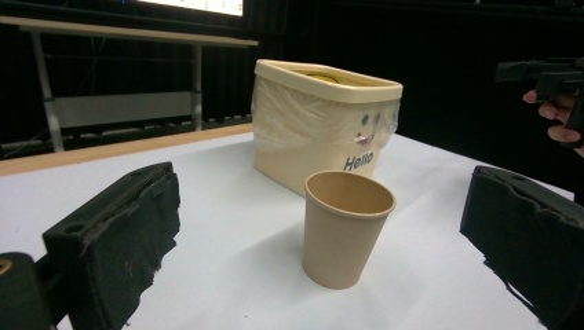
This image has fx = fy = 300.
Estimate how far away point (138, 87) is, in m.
2.023
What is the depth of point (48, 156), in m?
0.398
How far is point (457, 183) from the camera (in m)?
0.492
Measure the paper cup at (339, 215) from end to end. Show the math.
Actual span ~ 9.9 cm
Edge pixels: (309, 277), (359, 176)
Span in pixels = sqrt((359 - 309)**2 + (277 - 176)**2) = 113 px
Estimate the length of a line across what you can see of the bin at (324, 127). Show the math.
Actual span ~ 19.3 cm
Edge pixels: (253, 122), (388, 141)
Span in pixels = sqrt((388 - 253)**2 + (141 - 122)**2) = 136 px
